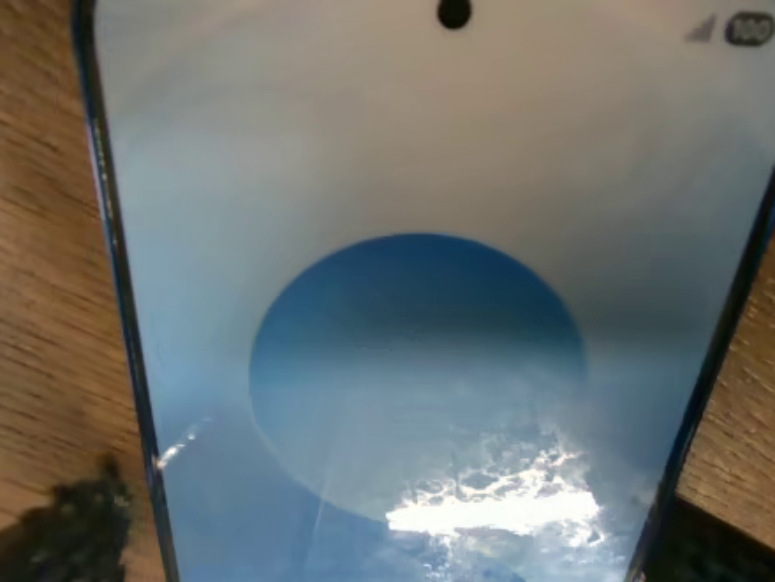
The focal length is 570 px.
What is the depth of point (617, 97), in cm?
6.0
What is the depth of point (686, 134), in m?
0.062
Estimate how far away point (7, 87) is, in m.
0.068
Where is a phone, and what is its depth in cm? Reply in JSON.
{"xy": [441, 193], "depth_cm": 6.5}
